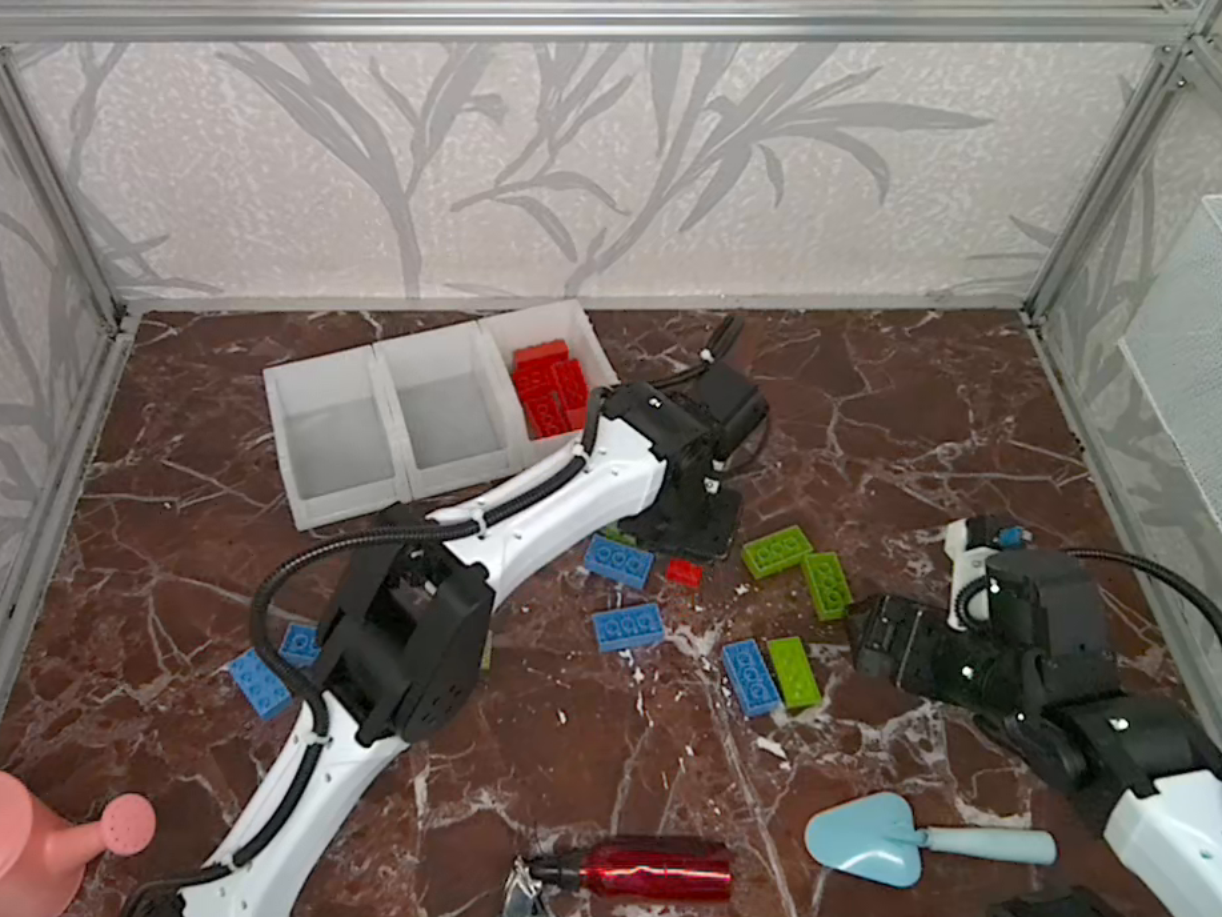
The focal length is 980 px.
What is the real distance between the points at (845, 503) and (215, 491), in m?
0.679
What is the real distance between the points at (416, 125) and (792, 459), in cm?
55.5
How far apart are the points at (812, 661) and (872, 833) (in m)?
0.155
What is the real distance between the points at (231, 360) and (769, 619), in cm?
68.8
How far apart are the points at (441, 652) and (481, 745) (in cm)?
35.3
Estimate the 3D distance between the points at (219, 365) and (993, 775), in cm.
92.2
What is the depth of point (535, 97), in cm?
105.2
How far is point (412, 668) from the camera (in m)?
0.581
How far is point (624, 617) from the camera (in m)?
0.943
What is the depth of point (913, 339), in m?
1.204
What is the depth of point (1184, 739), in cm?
56.1
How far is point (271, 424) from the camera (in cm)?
102.0
